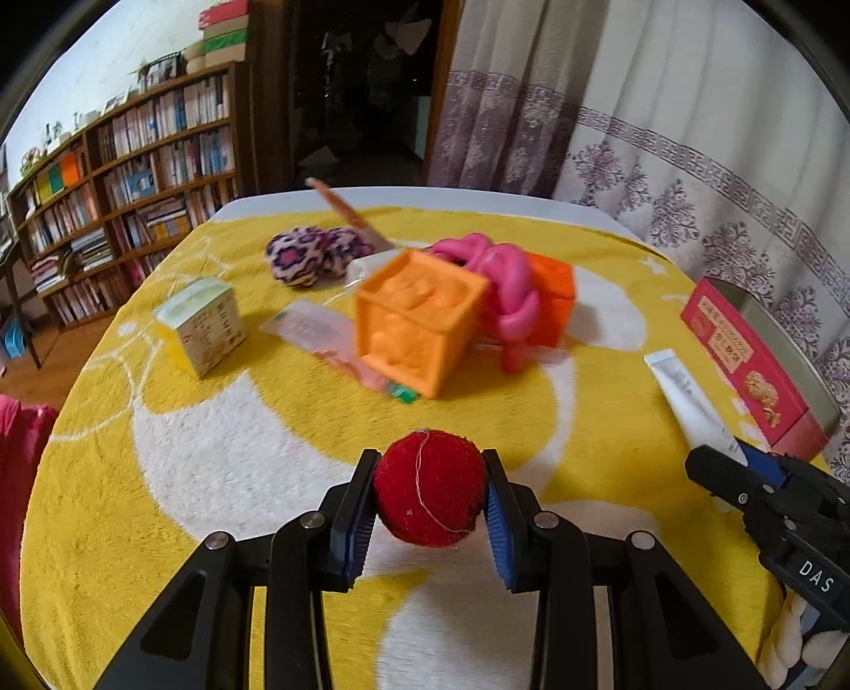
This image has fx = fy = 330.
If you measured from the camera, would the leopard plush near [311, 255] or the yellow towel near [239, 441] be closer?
The yellow towel is closer.
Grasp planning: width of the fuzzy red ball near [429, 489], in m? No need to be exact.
The fuzzy red ball near [429, 489]: about 0.04 meters.
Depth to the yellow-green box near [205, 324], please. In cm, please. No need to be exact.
I'd estimate 17 centimeters.
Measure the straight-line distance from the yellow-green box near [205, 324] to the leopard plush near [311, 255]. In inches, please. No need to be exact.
Close to 4 inches.
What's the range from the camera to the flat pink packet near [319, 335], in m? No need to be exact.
Roughly 0.20 meters from the viewpoint.
